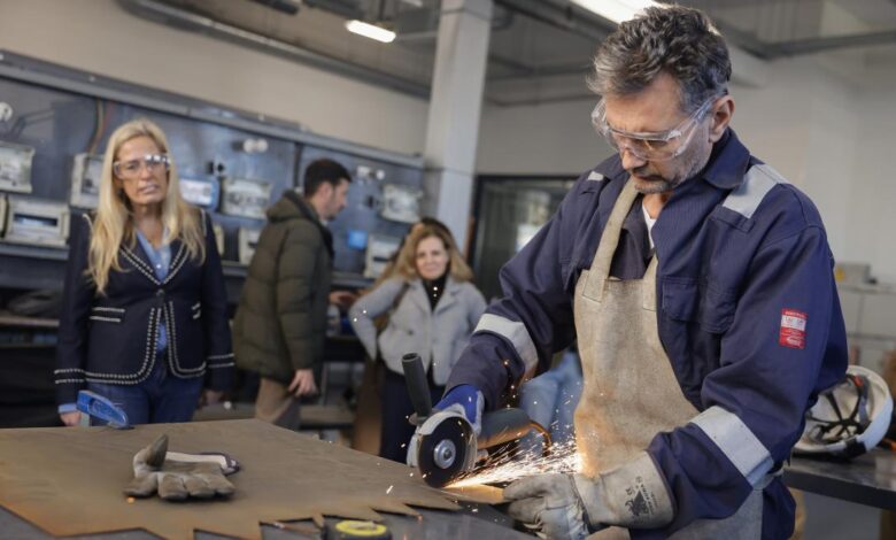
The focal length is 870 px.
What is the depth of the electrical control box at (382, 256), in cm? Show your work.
Endpoints: (385, 235), (377, 279)
Actual size ≈ 34.7 cm
Size in the image = sqrt((385 - 377)^2 + (279 - 235)^2) = 45 px
Depth = focal length * actual size / size in the image = 870 * 34.7 / 45 = 670.9 cm
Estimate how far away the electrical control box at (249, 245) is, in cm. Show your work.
Endpoints: (250, 227), (246, 265)
Actual size ≈ 26.5 cm
Size in the image = sqrt((250 - 246)^2 + (265 - 227)^2) = 38 px
Depth = focal length * actual size / size in the image = 870 * 26.5 / 38 = 606.7 cm
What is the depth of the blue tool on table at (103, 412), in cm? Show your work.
Endpoints: (75, 406), (125, 412)
Actual size ≈ 12.3 cm
Size in the image = sqrt((125 - 75)^2 + (412 - 406)^2) = 50 px
Depth = focal length * actual size / size in the image = 870 * 12.3 / 50 = 214.0 cm
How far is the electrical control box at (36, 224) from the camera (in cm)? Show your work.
Endpoints: (6, 218), (69, 226)
Actual size ≈ 35.8 cm
Size in the image = sqrt((69 - 6)^2 + (226 - 218)^2) = 64 px
Depth = focal length * actual size / size in the image = 870 * 35.8 / 64 = 486.7 cm
